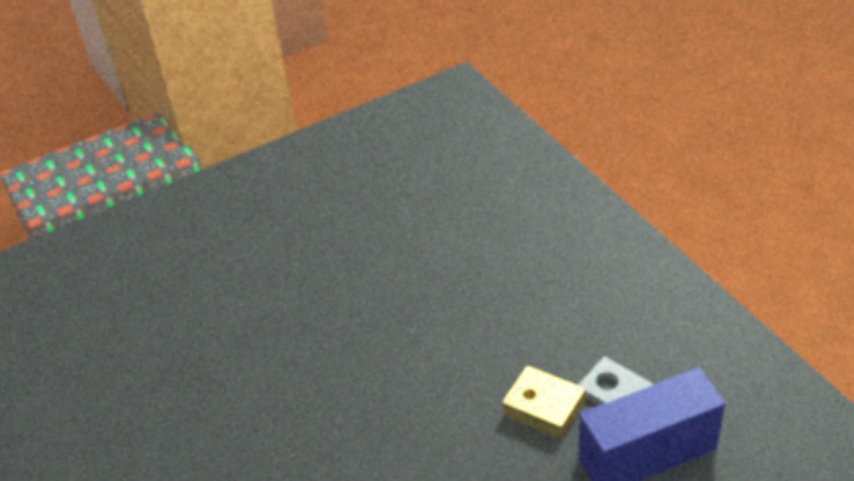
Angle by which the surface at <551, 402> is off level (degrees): 0
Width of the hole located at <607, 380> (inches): 0.9
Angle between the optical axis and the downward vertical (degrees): 47
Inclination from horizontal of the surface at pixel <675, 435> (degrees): 89
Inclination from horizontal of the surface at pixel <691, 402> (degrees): 1
